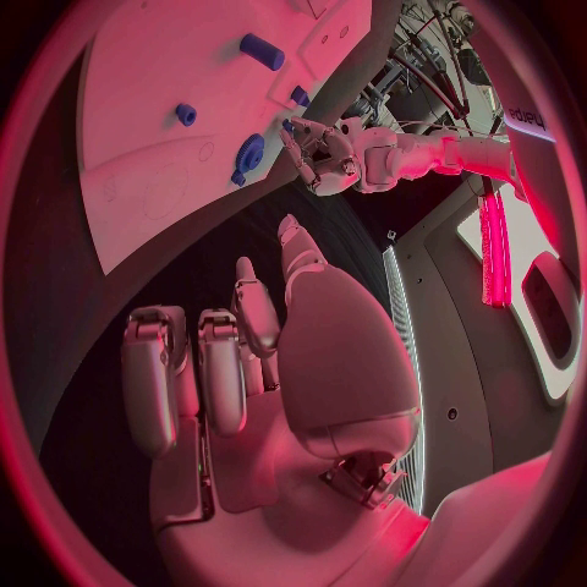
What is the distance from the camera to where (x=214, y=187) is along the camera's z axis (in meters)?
0.235

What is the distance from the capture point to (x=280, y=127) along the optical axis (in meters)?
0.266

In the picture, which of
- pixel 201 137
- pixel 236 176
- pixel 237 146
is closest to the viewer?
pixel 201 137

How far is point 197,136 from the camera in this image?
13.2cm

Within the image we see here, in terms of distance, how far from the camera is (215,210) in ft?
0.996

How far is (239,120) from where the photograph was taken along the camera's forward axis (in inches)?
6.50

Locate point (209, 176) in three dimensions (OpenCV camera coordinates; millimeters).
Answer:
(-117, -137, 204)

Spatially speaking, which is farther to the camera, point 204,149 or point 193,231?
point 193,231

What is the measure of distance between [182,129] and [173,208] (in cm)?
9.6

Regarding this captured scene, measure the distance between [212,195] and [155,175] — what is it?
131mm

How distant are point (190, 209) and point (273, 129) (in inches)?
7.49

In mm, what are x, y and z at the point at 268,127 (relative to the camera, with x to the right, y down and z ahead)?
(-36, -232, 233)

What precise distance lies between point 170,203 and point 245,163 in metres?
0.135

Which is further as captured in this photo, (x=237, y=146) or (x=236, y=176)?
(x=236, y=176)

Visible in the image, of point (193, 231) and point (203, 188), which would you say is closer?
point (203, 188)

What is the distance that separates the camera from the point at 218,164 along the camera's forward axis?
20.2 centimetres

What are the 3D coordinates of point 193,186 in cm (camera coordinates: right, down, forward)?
(-13.1, -11.7, 18.8)

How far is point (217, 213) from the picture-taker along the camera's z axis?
316mm

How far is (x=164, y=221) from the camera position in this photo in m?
0.178

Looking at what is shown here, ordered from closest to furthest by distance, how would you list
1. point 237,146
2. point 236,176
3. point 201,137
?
point 201,137
point 237,146
point 236,176

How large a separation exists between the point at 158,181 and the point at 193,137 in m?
0.053

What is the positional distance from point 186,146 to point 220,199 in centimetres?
16.3

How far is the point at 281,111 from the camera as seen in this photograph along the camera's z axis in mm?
222
